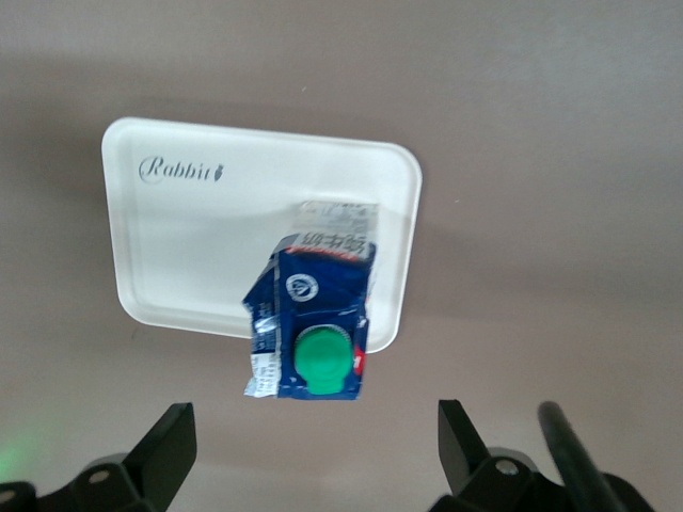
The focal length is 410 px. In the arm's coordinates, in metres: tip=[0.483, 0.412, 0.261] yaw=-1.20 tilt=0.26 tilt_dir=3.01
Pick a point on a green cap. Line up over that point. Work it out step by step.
Green cap: pixel (323, 351)
Going straight down, the gripper lands at: (337, 331)
Offset right in the image ≈ -0.007 m
Offset up in the image ≈ -0.010 m
Image right, in the arm's axes = (cos(yaw), sin(yaw)) = (cos(-1.20), sin(-1.20)) = (0.362, -0.932)
Image up, in the arm's axes = (-sin(yaw), cos(yaw)) = (0.932, 0.362)
Move = offset right × image right + offset up × image up = -0.007 × (0.362, -0.932) + (-0.010) × (0.932, 0.362) = (-0.012, 0.003) m
New position = tip + move = (0.483, 0.412) + (-0.012, 0.003) = (0.471, 0.415) m
Distance to move = √((-0.012)² + 0.003²) = 0.012 m
Already lined up (within 0.02 m)? 0.012 < 0.02, so yes
